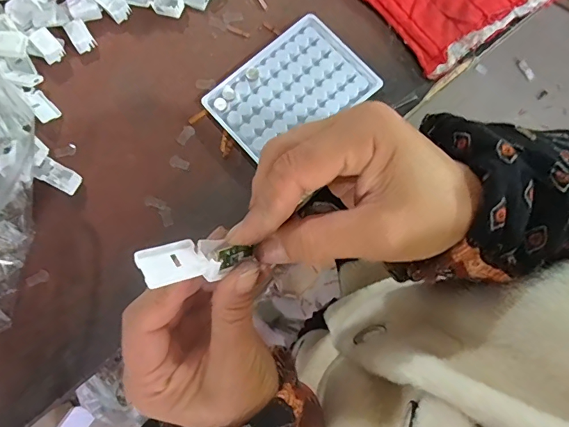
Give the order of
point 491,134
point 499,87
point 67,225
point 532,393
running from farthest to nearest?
point 499,87 → point 67,225 → point 491,134 → point 532,393

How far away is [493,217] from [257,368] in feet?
0.445

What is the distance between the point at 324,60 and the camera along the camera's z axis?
390mm

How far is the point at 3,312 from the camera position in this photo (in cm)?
33.5

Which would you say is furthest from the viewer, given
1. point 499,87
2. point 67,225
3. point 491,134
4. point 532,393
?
point 499,87

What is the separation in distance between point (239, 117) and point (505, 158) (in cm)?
22.6

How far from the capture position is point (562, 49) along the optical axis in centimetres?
122.0

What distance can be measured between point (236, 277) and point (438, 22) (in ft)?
1.061

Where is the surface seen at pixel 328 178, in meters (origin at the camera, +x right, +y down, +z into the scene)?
(0.019, -0.016, 0.195)

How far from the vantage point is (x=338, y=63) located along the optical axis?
389 millimetres

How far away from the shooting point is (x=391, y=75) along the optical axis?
39.2 cm

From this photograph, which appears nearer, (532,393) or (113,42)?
(532,393)

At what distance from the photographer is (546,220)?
0.718ft

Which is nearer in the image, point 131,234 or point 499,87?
point 131,234

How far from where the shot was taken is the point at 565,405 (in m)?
0.184

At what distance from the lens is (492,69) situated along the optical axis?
1205 millimetres

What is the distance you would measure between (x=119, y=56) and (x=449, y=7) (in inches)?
11.91

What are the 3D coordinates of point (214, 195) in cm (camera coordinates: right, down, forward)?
(-5.9, -1.5, 36.6)

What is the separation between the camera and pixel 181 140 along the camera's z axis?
0.374m

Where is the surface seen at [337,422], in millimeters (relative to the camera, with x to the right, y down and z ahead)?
(32, 127, 268)

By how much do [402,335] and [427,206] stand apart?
0.418 feet

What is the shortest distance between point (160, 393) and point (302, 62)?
0.294 metres

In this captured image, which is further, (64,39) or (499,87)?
(499,87)
